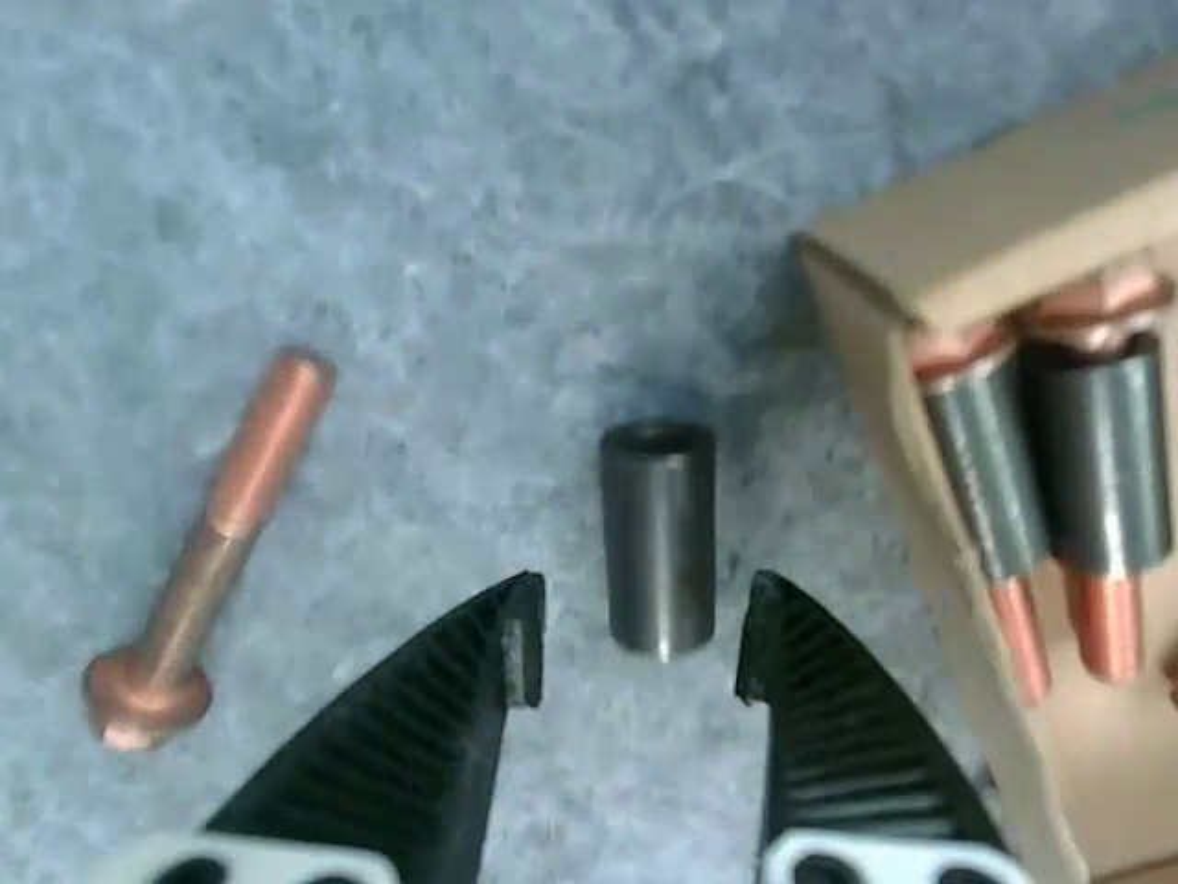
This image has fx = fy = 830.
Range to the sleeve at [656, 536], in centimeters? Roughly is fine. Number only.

12

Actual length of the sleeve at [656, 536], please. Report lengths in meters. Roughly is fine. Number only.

0.04

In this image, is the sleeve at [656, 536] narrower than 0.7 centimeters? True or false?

False

